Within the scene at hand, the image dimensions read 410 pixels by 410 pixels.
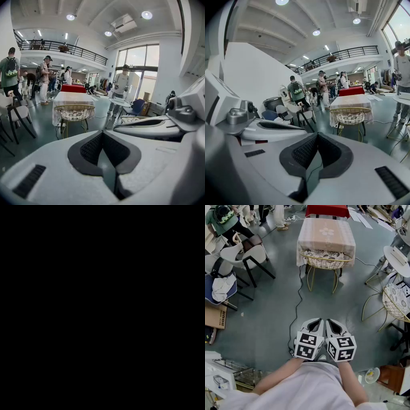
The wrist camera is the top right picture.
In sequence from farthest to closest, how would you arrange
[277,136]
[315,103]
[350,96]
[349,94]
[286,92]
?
[315,103], [286,92], [349,94], [350,96], [277,136]

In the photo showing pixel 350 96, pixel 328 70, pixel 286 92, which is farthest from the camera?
pixel 328 70

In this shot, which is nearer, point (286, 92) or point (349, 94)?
point (349, 94)

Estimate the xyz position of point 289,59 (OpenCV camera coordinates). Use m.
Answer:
(-1.715, -3.830, 4.769)

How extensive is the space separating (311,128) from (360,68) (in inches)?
268.42

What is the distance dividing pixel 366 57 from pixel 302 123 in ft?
18.94

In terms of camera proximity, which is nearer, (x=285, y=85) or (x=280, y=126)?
(x=280, y=126)

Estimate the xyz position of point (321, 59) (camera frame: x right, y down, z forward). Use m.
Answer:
(1.097, -3.769, 4.556)

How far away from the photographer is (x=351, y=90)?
57.08 inches

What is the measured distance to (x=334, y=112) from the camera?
0.91 m

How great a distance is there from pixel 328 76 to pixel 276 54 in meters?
5.33

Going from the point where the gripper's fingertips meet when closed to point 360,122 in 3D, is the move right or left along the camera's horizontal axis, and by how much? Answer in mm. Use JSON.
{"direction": "right", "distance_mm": 620}

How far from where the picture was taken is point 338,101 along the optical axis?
991 millimetres

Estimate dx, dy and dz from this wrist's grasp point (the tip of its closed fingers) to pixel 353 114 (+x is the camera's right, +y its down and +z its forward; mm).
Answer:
(698, 136, 661)

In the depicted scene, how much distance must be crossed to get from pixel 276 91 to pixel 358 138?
299.6 cm

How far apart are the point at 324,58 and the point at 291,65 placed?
321.3cm

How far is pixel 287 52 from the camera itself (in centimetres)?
415.3

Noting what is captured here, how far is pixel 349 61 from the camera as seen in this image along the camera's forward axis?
10.627ft

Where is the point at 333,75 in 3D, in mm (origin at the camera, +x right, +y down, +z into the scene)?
(2686, -2926, 5725)

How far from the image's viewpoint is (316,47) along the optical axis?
3.88 metres

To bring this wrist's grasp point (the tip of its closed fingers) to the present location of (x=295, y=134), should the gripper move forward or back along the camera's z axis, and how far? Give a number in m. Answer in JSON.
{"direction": "back", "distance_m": 0.022}

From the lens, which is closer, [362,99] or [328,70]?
[362,99]

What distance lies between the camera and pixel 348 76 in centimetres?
506.4

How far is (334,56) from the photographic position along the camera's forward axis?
3.86 meters

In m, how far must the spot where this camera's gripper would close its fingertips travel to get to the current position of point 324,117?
1.97

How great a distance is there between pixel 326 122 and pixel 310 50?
18.380 feet

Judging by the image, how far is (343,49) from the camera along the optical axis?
330.7cm
